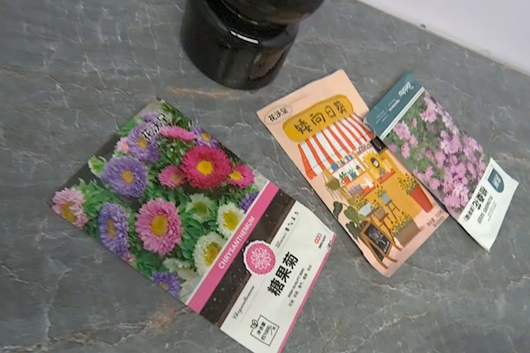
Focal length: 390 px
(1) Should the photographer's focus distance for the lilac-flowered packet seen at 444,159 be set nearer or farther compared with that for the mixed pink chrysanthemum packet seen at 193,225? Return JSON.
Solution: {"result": "farther"}
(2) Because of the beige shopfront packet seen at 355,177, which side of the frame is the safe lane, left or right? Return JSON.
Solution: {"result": "left"}
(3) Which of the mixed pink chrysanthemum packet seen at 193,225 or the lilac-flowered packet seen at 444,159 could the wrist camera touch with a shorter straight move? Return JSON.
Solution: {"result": "the mixed pink chrysanthemum packet"}
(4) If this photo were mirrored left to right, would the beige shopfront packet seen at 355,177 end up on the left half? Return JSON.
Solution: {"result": "yes"}
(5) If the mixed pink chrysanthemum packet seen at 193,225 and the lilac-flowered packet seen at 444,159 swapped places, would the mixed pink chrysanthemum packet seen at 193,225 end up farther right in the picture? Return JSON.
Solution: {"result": "yes"}
